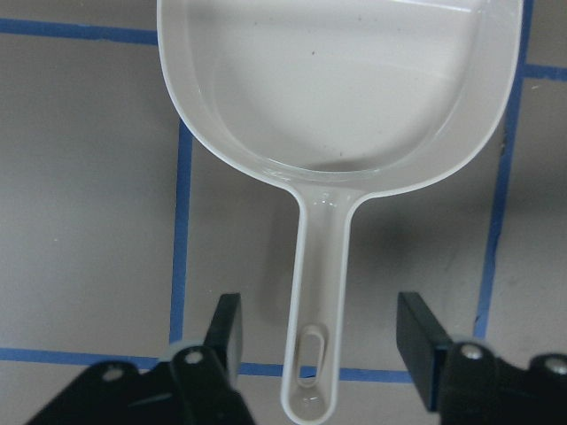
* **sensor-to-surface at column 427, row 266 distance:** 0.316 m
* **sensor-to-surface at column 376, row 150 distance:** 0.300 m
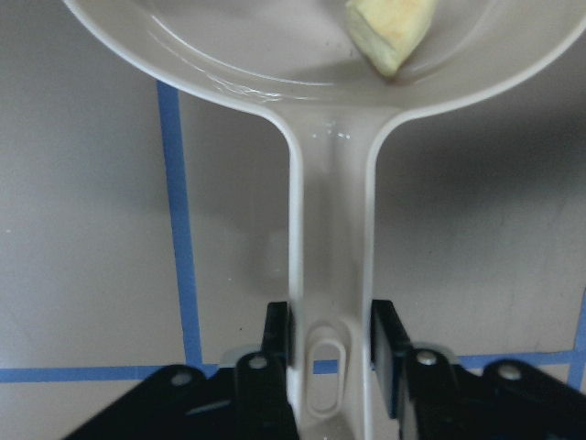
* **sensor-to-surface at column 10, row 77 distance:** 0.206 m
* **sensor-to-surface at column 244, row 373 distance:** 0.103 m
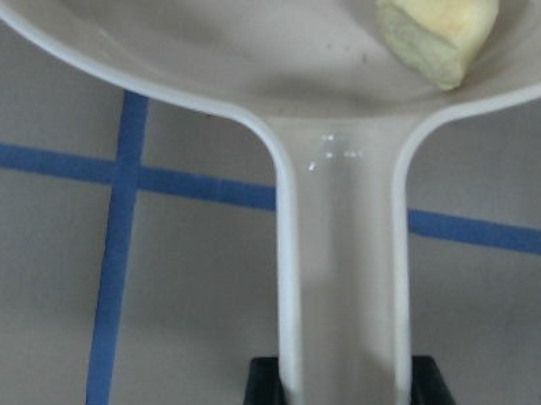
* **sensor-to-surface at column 276, row 17 distance:** 0.213 m
* **sensor-to-surface at column 500, row 333 distance:** 0.252 m
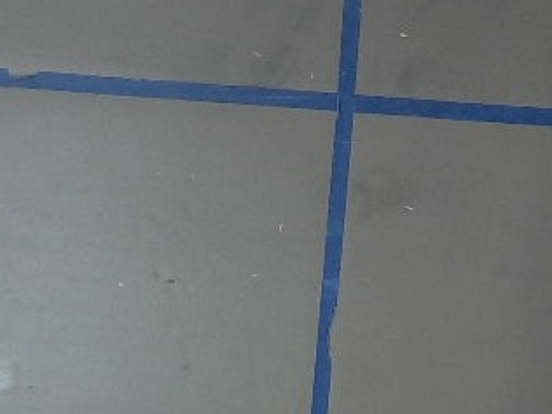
* **sensor-to-surface at column 189, row 159 distance:** 0.466 m
* **sensor-to-surface at column 72, row 74 distance:** 0.466 m
